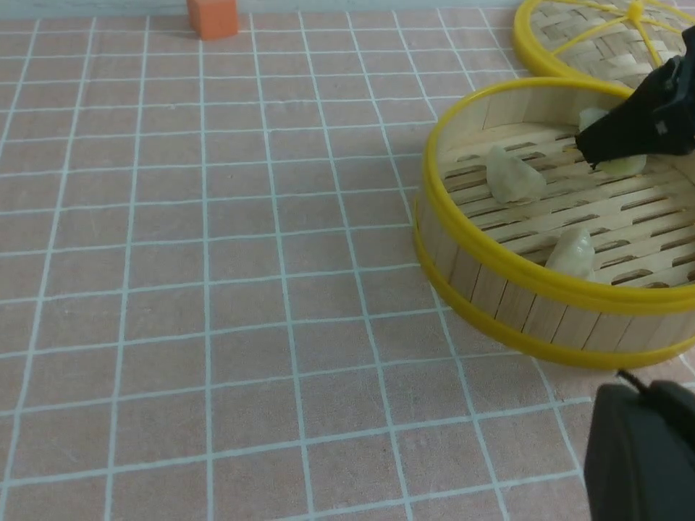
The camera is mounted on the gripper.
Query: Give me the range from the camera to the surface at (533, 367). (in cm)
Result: 39.3
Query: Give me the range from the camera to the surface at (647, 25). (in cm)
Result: 64.1
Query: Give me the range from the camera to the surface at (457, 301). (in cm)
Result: 40.6
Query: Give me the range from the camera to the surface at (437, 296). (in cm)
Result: 42.6
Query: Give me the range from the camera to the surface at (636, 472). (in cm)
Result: 8.7
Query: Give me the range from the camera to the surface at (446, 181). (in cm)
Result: 44.7
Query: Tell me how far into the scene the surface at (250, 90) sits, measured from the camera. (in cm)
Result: 56.6
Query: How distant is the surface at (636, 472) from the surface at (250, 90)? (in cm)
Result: 52.4
